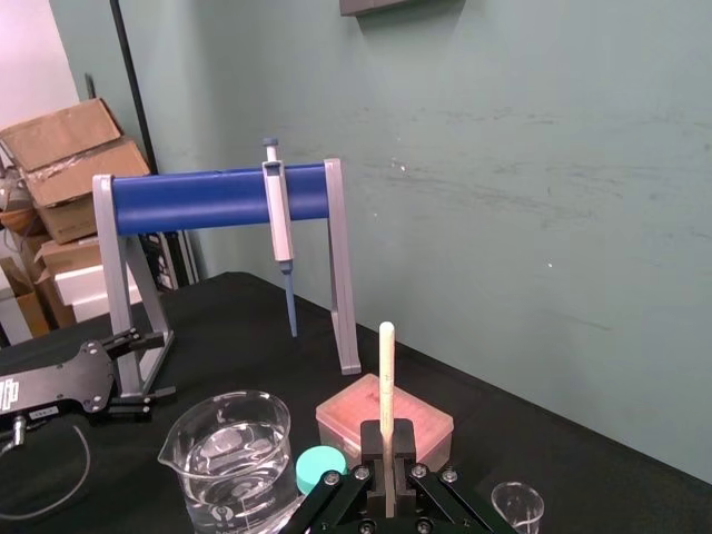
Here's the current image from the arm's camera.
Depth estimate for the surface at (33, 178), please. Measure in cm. About 151.0 centimetres.
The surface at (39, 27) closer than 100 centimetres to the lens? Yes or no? No.
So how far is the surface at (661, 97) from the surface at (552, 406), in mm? About 547 millimetres.
